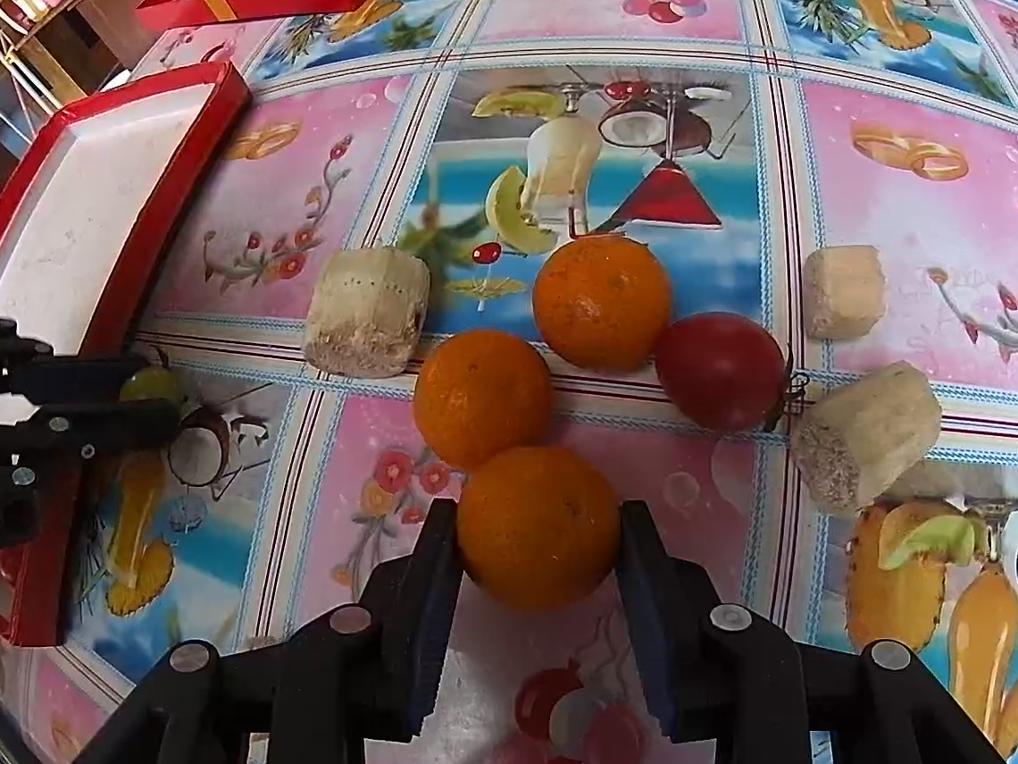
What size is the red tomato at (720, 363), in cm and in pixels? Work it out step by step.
Physical size ≈ 3.0 cm
Opposite edges: (713, 311), (730, 433)
Size in pixels = sqrt((730 - 713)^2 + (433 - 311)^2) = 123 px
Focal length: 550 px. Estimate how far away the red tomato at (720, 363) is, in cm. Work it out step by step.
Distance = focal length * physical size / size in pixels = 550 * 3.0 / 123 = 13.4 cm
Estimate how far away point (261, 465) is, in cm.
16.3
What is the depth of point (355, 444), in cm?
16.0
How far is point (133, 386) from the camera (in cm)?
16.1
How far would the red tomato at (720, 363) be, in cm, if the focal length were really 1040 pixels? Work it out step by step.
Distance = focal length * physical size / size in pixels = 1040 * 3.0 / 123 = 25.4 cm
